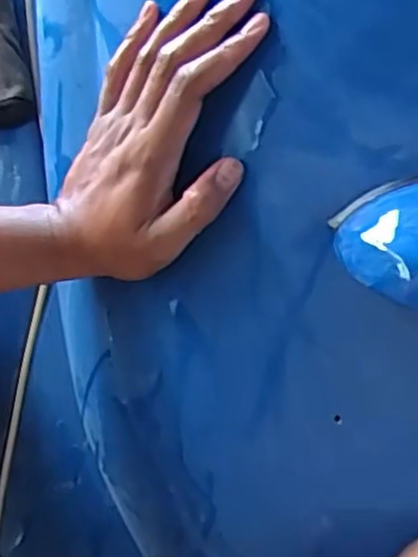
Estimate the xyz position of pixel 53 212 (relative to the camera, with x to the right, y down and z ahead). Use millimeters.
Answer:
(-113, -48, 508)

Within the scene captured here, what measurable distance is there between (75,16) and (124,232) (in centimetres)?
20.6

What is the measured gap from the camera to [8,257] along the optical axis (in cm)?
48.2

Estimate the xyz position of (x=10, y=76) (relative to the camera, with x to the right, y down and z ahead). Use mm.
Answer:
(-174, -177, 612)

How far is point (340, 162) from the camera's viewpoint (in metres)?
0.43

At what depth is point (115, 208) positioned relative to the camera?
469 mm

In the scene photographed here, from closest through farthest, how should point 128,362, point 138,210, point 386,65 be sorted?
point 386,65
point 138,210
point 128,362

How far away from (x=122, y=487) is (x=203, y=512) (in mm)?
82

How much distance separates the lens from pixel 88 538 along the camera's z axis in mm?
625

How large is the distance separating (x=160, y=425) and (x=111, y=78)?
25.5cm

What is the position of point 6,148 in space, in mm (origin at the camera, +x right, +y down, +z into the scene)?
(-184, -118, 636)

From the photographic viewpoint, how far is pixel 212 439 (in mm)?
501

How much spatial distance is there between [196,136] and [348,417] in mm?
208

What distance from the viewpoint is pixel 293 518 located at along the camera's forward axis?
0.49 metres

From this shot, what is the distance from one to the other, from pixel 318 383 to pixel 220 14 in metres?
0.24

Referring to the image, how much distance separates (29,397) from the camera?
636mm

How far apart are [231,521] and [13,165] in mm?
373

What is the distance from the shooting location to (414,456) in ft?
1.48

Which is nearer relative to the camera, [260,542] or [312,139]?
[312,139]

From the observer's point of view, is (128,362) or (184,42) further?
(128,362)

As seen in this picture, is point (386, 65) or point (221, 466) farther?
point (221, 466)

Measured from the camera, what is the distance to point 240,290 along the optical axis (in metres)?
0.48

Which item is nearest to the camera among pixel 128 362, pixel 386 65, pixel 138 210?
pixel 386 65
